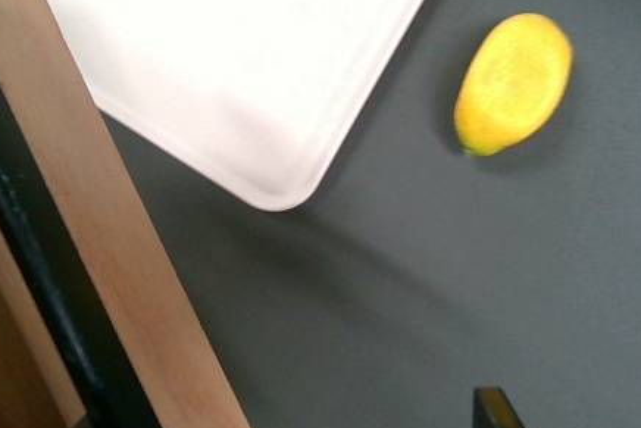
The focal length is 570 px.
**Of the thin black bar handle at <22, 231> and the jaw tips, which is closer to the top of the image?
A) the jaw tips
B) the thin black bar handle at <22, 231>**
B) the thin black bar handle at <22, 231>

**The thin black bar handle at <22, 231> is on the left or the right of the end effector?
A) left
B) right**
A) left

